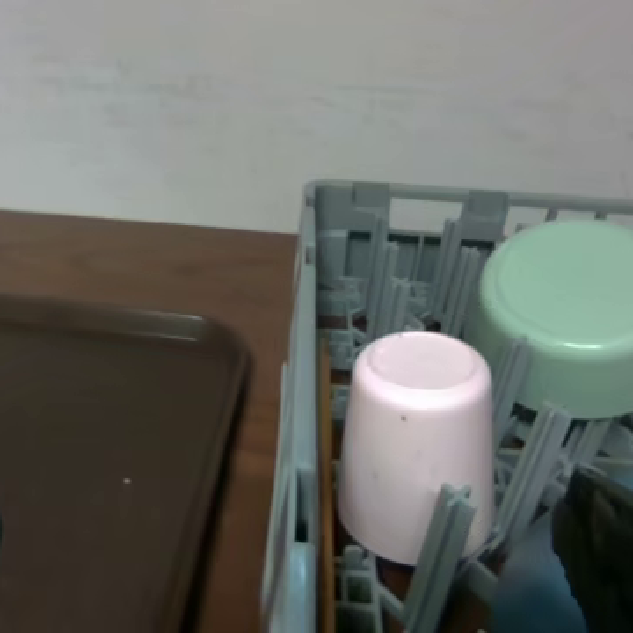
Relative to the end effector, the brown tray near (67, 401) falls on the left.
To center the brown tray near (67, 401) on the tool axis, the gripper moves 13.0cm left and 13.3cm down.
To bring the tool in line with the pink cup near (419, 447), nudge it right.
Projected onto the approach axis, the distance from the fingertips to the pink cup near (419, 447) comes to 11.3cm.
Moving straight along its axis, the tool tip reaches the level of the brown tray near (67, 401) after 23.7cm.
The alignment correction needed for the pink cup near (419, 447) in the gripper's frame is 6.0cm right and 7.2cm down.
